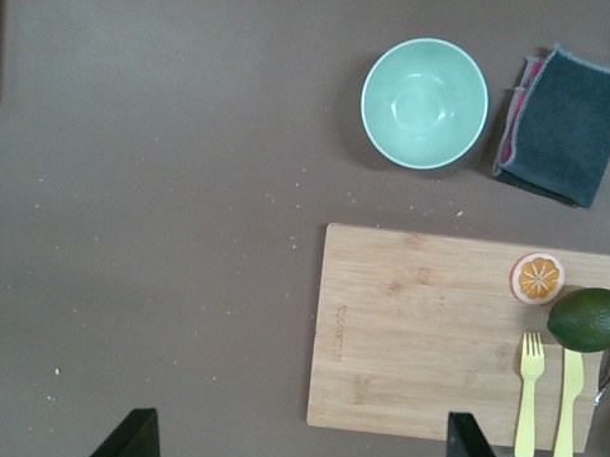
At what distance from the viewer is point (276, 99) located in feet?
1.710

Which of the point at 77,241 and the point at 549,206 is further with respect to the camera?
the point at 77,241

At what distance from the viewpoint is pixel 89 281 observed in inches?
22.48

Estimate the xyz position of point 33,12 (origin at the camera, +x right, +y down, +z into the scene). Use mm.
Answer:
(-280, -223, 531)

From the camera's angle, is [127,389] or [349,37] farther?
[127,389]

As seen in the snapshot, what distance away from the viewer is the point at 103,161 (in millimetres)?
548

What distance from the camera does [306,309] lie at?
1.813 ft

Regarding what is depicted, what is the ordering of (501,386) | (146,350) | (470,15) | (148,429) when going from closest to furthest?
(148,429) < (470,15) < (501,386) < (146,350)

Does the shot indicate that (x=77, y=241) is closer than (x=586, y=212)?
No

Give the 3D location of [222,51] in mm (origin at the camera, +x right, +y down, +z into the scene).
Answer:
(-85, -183, 519)

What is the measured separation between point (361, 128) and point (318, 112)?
0.159 ft

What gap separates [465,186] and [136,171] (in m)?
0.356

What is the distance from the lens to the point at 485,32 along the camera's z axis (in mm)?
492

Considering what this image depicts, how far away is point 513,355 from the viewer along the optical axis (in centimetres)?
52.4

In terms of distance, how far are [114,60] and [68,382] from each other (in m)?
0.374

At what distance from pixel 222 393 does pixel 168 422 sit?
0.252 ft

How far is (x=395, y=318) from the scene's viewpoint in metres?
0.531

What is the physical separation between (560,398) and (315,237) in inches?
13.03

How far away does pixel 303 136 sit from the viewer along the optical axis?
52.4 cm

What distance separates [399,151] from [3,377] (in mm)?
532

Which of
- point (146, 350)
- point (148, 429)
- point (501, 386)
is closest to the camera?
point (148, 429)

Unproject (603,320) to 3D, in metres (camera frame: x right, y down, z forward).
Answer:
(0.290, 0.090, 0.452)

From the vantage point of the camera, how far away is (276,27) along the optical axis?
0.511 metres
